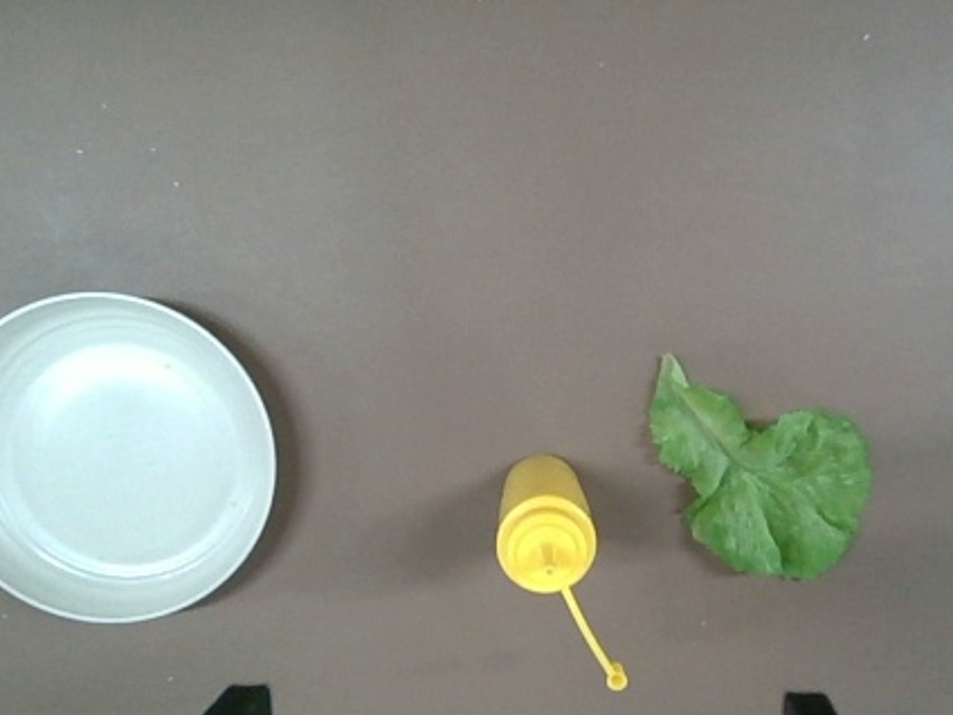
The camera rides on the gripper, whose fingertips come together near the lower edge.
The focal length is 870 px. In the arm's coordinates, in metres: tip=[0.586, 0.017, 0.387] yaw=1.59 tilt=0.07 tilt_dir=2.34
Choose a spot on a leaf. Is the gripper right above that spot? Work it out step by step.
Leaf: at (783, 486)
Spot straight below the gripper: (537, 448)
Offset right in the picture ≈ 0.156 m
Offset up in the picture ≈ -0.026 m
Picture right, in the arm's axes = (cos(yaw), sin(yaw)) = (cos(1.59), sin(1.59)) = (-0.019, 1.000)
Picture up, in the arm's axes = (-sin(yaw), cos(yaw)) = (-1.000, -0.019)
Move = offset right × picture right + offset up × picture up = 0.156 × (-0.019, 1.000) + (-0.026) × (-1.000, -0.019) = (0.023, 0.156) m
Target = tip + move = (0.586, 0.017) + (0.023, 0.156) = (0.609, 0.173) m
Length of the move = √(0.023² + 0.156²) = 0.158 m
Lined up (within 0.02 m)? 0.158 ≥ 0.02, so no
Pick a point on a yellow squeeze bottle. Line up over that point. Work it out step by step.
Yellow squeeze bottle: at (545, 527)
Spot straight below the gripper: (537, 448)
Offset right in the picture ≈ 0.004 m
Offset up in the picture ≈ -0.018 m
Picture right, in the arm's axes = (cos(yaw), sin(yaw)) = (cos(1.59), sin(1.59)) = (-0.019, 1.000)
Picture up, in the arm's axes = (-sin(yaw), cos(yaw)) = (-1.000, -0.019)
Move = offset right × picture right + offset up × picture up = 0.004 × (-0.019, 1.000) + (-0.018) × (-1.000, -0.019) = (0.018, 0.004) m
Target = tip + move = (0.586, 0.017) + (0.018, 0.004) = (0.604, 0.021) m
Length of the move = √(0.018² + 0.004²) = 0.018 m
Lined up before the move (within 0.02 m)? 0.018 < 0.02, so yes
